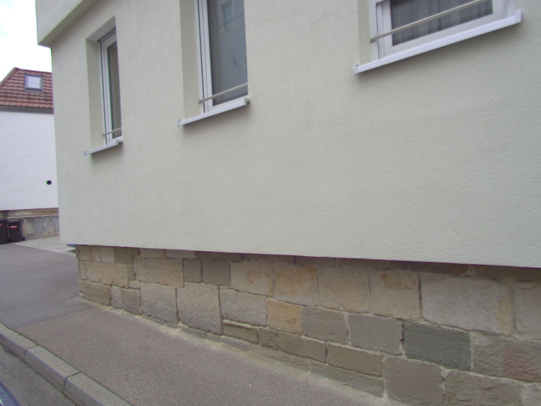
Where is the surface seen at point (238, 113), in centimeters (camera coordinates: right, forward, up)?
(-27, 291, 71)

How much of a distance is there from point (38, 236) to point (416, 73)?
17739 millimetres

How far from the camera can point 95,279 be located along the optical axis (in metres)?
16.9

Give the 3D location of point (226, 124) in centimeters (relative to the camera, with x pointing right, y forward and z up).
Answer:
(-37, 299, 64)

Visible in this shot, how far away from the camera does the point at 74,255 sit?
33.3ft

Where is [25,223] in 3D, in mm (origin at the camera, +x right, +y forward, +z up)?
(-10666, 15482, -850)

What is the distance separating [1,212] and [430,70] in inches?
717

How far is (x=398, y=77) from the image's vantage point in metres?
2.10

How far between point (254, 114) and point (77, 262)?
7.94m

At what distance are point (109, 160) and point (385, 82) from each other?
3.40m

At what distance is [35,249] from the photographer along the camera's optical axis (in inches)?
488

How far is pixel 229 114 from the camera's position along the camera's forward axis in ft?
9.73

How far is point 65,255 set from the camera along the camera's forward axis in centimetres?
1029

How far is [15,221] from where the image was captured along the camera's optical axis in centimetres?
1489

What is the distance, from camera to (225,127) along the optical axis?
9.78 feet

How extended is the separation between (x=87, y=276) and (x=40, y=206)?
3725mm

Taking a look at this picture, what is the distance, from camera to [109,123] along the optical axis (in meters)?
4.73
